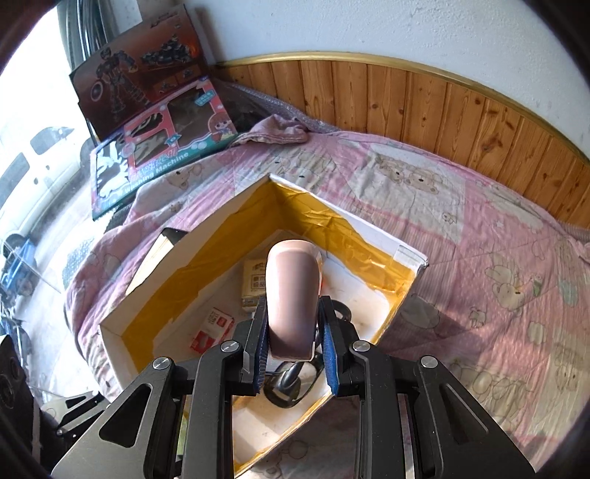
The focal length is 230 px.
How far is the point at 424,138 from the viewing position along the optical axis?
43.8 centimetres

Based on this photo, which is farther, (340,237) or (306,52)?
(306,52)

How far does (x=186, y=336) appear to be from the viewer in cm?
29.5

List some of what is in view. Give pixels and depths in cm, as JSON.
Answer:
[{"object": "white cardboard box", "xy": [207, 228], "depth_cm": 26.7}, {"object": "pink stapler", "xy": [291, 295], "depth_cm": 9.3}]

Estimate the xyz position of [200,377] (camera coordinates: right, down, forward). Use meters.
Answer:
(-0.030, 0.044, 0.061)

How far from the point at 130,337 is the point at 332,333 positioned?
0.950 ft

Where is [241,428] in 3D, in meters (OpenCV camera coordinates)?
(-0.064, 0.232, 0.212)

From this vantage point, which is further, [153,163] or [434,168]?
[153,163]

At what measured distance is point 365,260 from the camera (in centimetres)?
27.1

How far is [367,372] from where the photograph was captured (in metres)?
0.065

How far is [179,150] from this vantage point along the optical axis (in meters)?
0.505

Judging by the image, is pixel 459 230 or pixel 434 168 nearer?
pixel 459 230

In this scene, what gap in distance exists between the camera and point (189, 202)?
479mm

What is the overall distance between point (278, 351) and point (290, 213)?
24.9cm

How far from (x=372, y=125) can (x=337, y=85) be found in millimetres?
136

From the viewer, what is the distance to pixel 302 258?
0.094 m

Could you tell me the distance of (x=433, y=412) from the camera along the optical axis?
0.139 ft

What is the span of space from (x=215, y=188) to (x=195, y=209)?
0.070 m
